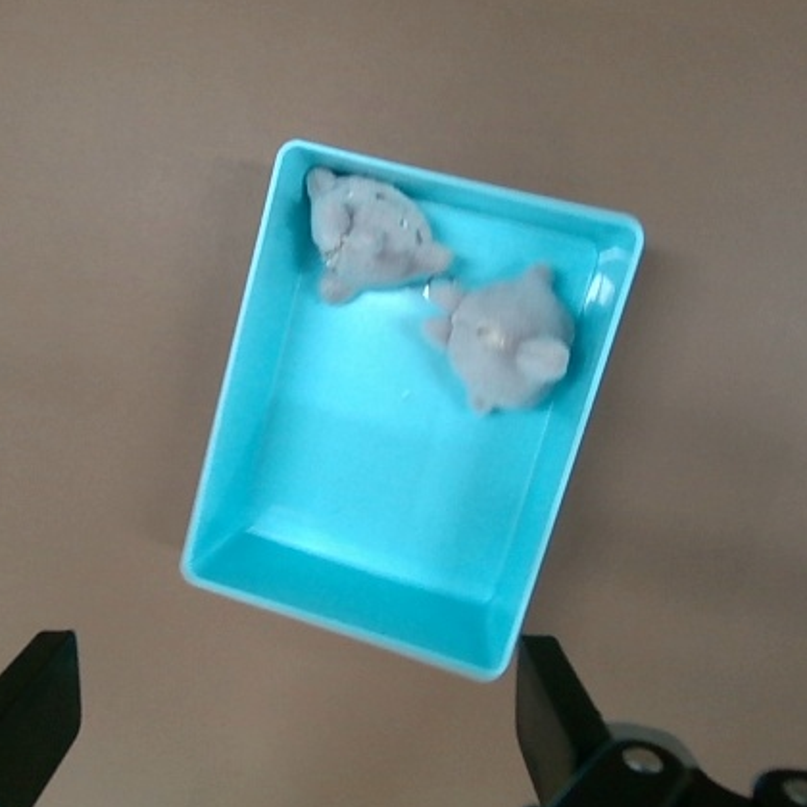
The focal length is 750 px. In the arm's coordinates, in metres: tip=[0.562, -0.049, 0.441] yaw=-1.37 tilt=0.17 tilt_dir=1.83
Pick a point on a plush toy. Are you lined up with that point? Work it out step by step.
Plush toy: at (373, 243)
Going straight down, the gripper lands at: (426, 418)
Gap right in the image ≈ -0.029 m
Gap up in the image ≈ 0.131 m
Image right, in the arm's axes = (cos(yaw), sin(yaw)) = (cos(-1.37), sin(-1.37)) = (0.199, -0.980)
Image up, in the arm's axes = (-sin(yaw), cos(yaw)) = (0.980, 0.199)
Move = gap right × image right + gap up × image up = -0.029 × (0.199, -0.980) + 0.131 × (0.980, 0.199) = (0.123, 0.054) m
Goal = tip + move = (0.562, -0.049) + (0.123, 0.054) = (0.685, 0.005) m
Length of the move = √(0.123² + 0.054²) = 0.134 m
Lined up (within 0.02 m)? 0.134 ≥ 0.02, so no
